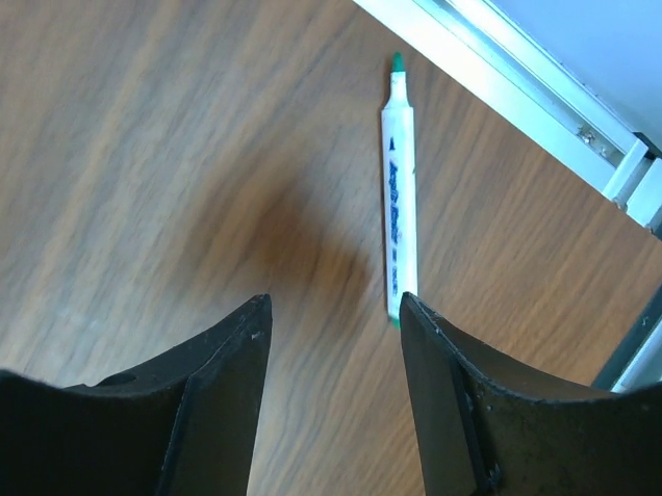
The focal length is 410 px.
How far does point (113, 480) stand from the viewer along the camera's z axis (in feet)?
0.173

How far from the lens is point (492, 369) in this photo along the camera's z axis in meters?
0.079

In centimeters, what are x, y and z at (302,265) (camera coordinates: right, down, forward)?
(-1.2, 0.8, 17.5)

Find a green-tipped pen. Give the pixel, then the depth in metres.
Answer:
(400, 186), 0.168 metres

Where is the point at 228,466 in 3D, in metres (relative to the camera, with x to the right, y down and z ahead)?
(-0.023, 0.050, 0.092)

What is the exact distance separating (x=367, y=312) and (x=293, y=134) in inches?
3.30

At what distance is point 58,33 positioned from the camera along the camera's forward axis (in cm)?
14.0

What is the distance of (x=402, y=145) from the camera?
0.164m

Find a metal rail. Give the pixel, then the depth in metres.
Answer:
(517, 61), 0.184 metres

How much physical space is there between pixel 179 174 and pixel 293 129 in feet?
0.154

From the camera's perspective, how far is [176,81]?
0.150 m

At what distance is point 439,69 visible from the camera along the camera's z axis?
0.168m

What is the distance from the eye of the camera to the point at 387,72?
0.538 feet

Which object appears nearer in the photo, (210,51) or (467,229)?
(210,51)

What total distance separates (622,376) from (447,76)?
0.197 metres

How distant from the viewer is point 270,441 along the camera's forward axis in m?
0.191

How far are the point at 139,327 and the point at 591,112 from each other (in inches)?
9.16

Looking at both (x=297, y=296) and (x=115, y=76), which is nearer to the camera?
(x=115, y=76)
